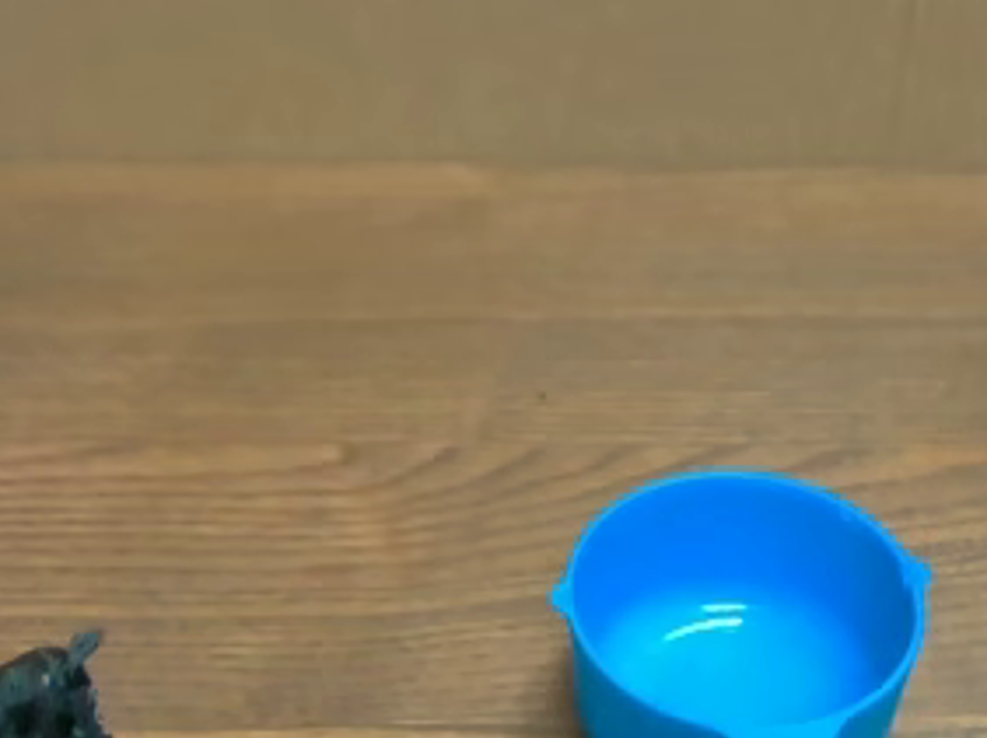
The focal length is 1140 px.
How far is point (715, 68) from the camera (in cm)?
59.6
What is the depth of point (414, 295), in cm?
48.9
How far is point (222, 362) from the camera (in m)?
0.441
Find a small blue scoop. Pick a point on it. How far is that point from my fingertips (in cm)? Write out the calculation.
Where the fingertips would meet: at (650, 716), depth ~ 9.5 cm
Small blue scoop: at (740, 592), depth ~ 31.9 cm
Ahead = object depth - fingertip depth = 31.9 - 9.5 = 22.4 cm
Right of the fingertips ~ 2.3 cm
Down from the fingertips ~ 4.4 cm
Total distance = sqrt(ahead**2 + right**2 + down**2) = sqrt(22.4**2 + 2.3**2 + 4.4**2) = 22.9 cm
